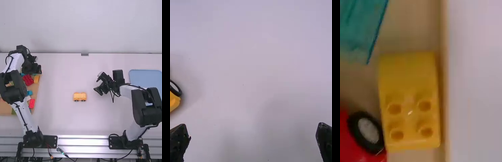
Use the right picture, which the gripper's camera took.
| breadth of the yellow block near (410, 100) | 32 mm |
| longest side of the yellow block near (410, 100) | 57 mm |
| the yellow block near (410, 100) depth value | 141 mm |
